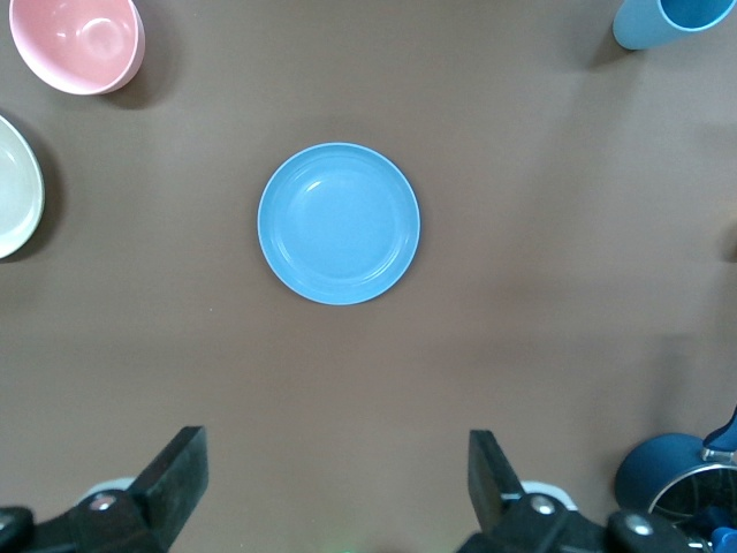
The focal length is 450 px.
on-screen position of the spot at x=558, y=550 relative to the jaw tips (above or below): below
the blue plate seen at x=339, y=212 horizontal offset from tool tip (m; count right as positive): -0.026
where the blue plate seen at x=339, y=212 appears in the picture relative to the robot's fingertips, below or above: above
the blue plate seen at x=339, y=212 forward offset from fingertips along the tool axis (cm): 41.4
